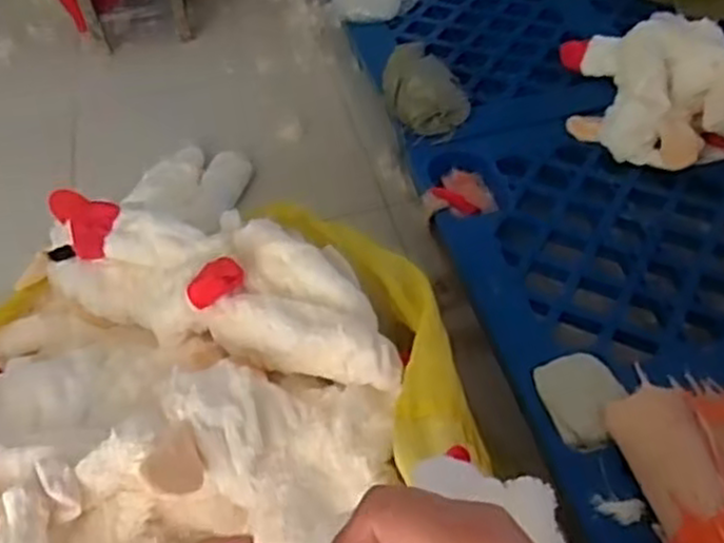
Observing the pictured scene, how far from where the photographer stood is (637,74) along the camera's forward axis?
141.5 centimetres

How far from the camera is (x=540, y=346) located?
109.9 centimetres

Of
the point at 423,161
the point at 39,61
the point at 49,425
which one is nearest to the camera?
the point at 49,425

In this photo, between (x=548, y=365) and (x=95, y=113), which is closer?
(x=548, y=365)

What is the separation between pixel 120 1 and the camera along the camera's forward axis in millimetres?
2139

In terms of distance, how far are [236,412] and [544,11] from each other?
1315 mm

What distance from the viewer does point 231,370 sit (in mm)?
977

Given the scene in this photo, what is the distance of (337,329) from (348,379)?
0.072 meters

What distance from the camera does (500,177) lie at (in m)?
1.396

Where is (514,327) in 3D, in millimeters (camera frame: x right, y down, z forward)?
(216, 79, 1130)

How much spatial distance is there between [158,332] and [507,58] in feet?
3.235

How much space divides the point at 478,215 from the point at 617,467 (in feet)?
1.642

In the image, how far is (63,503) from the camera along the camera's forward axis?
867mm

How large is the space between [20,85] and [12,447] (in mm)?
1320

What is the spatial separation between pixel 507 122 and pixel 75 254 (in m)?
0.791

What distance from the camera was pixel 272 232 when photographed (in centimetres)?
109.1

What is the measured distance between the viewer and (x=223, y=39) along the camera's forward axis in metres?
2.190

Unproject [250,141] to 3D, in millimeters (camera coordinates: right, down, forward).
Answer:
(-240, -281, 1748)

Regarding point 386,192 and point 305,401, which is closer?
point 305,401

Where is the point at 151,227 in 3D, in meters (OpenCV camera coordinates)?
(-0.304, -0.064, 1.175)

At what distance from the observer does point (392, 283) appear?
3.630ft

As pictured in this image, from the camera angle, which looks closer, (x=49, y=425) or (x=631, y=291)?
(x=49, y=425)

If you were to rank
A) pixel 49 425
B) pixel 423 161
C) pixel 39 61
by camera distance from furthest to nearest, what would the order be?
pixel 39 61
pixel 423 161
pixel 49 425
